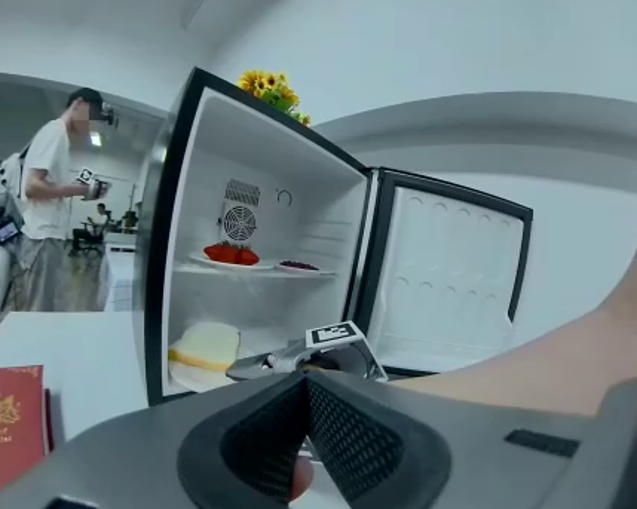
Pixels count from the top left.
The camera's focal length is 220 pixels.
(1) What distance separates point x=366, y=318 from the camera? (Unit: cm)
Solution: Its depth is about 47.9 cm.
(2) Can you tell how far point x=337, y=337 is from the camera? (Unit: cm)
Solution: Point x=337, y=337 sits about 24.1 cm away.
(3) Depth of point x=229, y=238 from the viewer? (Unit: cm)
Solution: Maybe 49.2 cm.
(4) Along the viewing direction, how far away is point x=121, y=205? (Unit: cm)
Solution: It's roughly 323.7 cm from the lens.
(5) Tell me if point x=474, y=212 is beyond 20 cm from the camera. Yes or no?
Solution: yes
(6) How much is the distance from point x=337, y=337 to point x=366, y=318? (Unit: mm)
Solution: It's about 257 mm.
